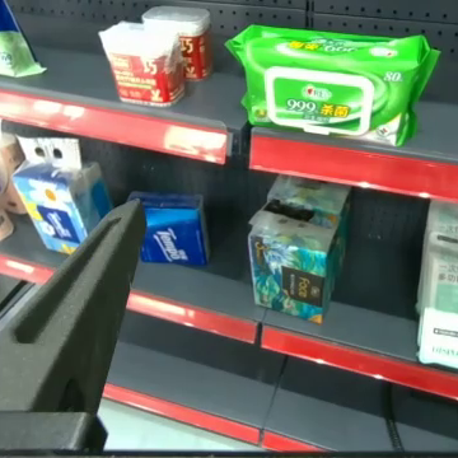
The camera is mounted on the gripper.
Moving the green wet-wipe pack over to the teal box seen at column 64, row 195 requires a horizontal shift in the frame to the left.
In distance from the camera, the teal box seen at column 64, row 195 compared with the green wet-wipe pack is farther.
Looking at the image, the green wet-wipe pack is positioned relative to the teal box seen at column 64, row 195 in this vertical direction: up.
